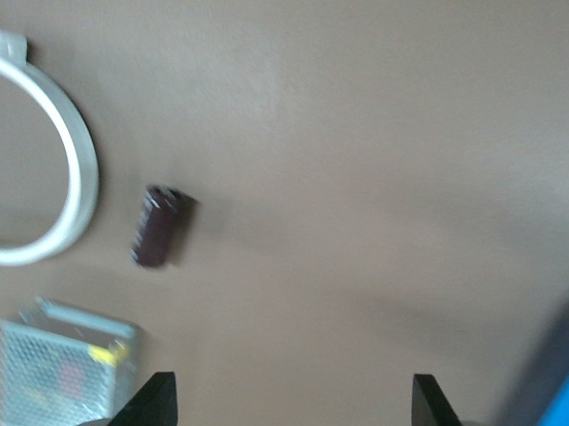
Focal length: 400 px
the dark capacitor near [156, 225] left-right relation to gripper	Left.
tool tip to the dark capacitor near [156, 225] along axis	146 millimeters.
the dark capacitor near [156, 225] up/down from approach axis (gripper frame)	Up: 64 millimeters.
